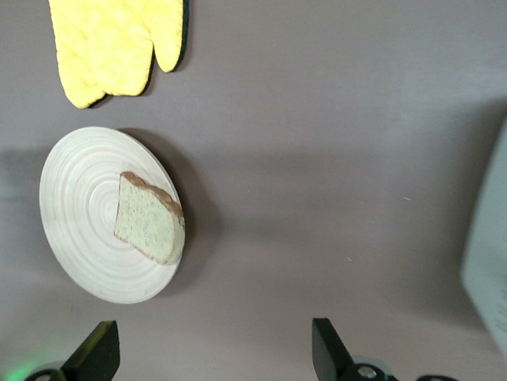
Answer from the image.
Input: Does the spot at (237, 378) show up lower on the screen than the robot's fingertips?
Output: Yes.
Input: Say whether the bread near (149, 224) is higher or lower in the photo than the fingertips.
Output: The bread near (149, 224) is higher in the photo.
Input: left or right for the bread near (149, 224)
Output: The side of the gripper that the bread near (149, 224) is on is the left.
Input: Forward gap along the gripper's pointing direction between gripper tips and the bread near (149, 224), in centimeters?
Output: The axial distance from the jaws to the bread near (149, 224) is 34 centimeters.
